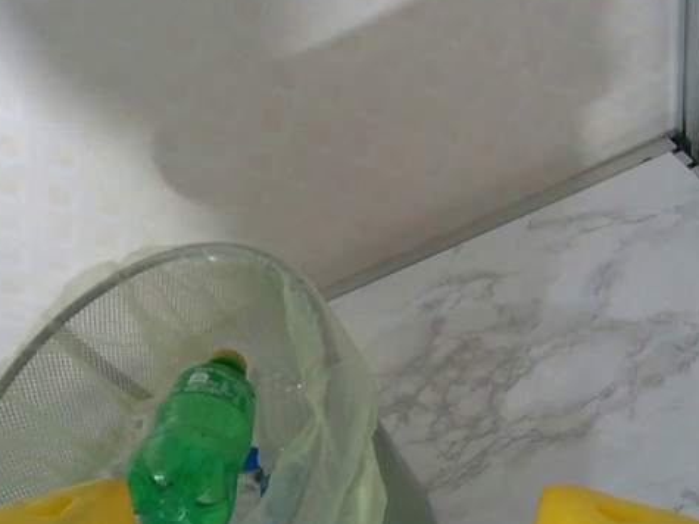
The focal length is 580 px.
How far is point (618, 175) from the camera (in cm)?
64.2
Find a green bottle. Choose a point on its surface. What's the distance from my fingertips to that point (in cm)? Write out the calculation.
Where the fingertips would meet: at (334, 513), depth ~ 9.3 cm
Green bottle: at (186, 468), depth ~ 28.7 cm
Ahead = object depth - fingertip depth = 28.7 - 9.3 = 19.4 cm
Right of the fingertips ~ -7.2 cm
Down from the fingertips ~ 5.3 cm
Straight-line distance = sqrt(ahead**2 + right**2 + down**2) = sqrt(19.4**2 + (-7.2)**2 + 5.3**2) = 21.4 cm
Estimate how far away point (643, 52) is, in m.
0.585
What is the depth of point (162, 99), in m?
0.525
